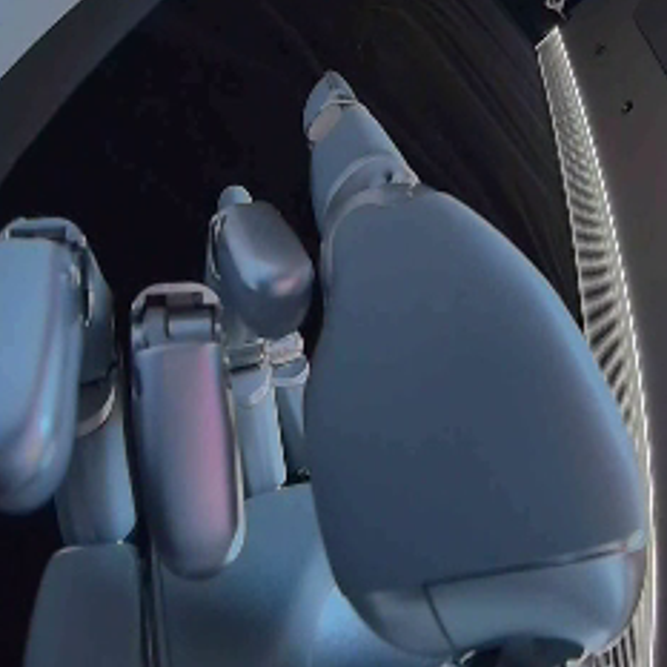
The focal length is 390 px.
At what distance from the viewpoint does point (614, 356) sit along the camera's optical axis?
1.281 meters

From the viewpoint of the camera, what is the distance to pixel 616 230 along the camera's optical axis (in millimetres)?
1448

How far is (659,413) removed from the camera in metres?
1.072

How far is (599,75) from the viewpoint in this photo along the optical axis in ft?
5.888

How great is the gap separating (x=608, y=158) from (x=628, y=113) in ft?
0.909

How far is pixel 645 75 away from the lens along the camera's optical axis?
1.507m

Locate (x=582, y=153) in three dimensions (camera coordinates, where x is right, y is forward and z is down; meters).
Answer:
(1.371, 1.737, -0.749)

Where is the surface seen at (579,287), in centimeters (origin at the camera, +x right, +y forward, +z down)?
(110.2, 151.3, -13.2)

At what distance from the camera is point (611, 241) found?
1.448 meters

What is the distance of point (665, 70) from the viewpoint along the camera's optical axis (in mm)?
1397

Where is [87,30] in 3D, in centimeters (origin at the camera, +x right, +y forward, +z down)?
(-21.2, 24.2, -19.4)

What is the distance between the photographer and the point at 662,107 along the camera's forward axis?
1.379 meters

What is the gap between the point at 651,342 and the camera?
1180 millimetres
